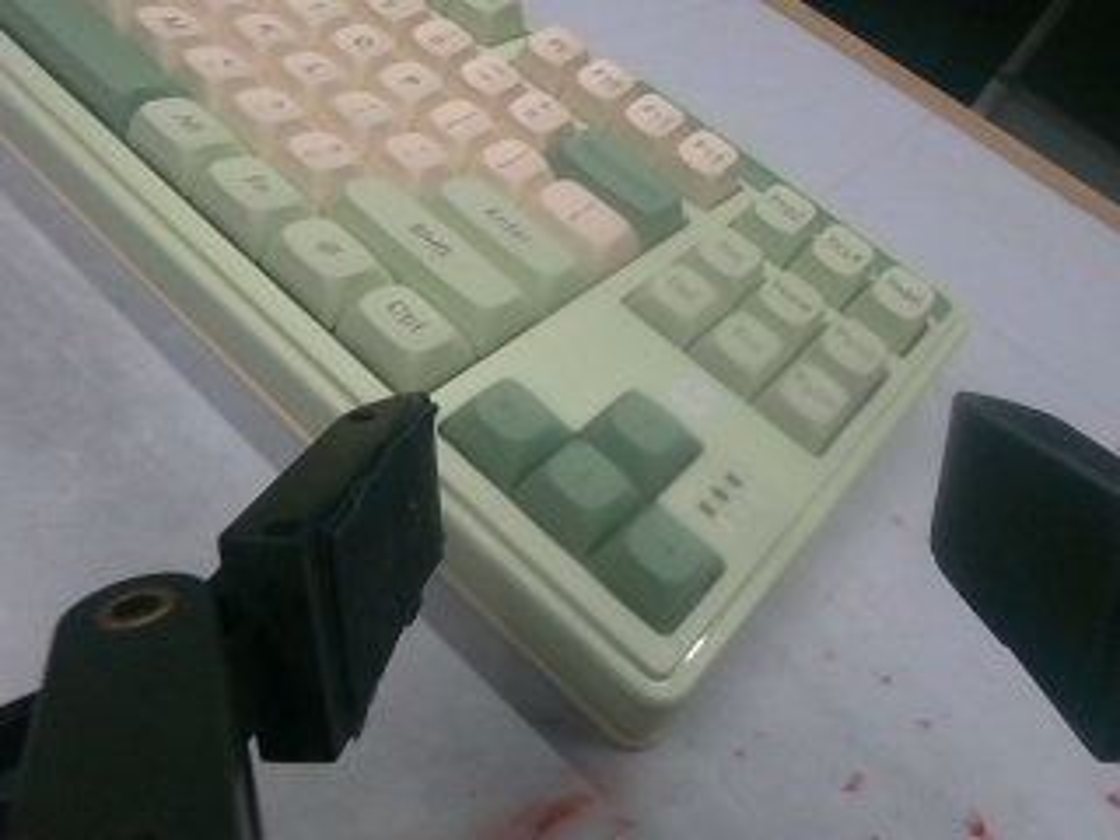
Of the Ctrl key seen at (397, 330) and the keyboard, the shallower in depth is the Ctrl key.
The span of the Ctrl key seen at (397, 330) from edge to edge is 2.2cm.
